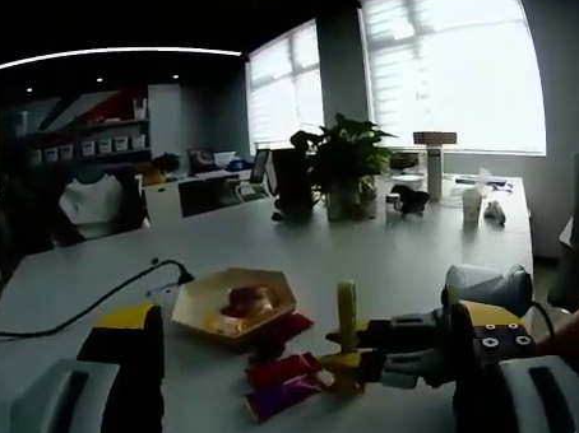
<question>What distance is there between the spot at (467, 83) and the spot at (288, 37), in feet? No need to be exact.</question>
<answer>8 ft</answer>
<question>Assess if the spot at (523, 83) is at a larger distance from the camera than the spot at (384, 156).</question>
<answer>Yes</answer>
<question>So how far away from us is the spot at (119, 106) in this picture, in feet? No need to be exact.</question>
<answer>13 ft</answer>
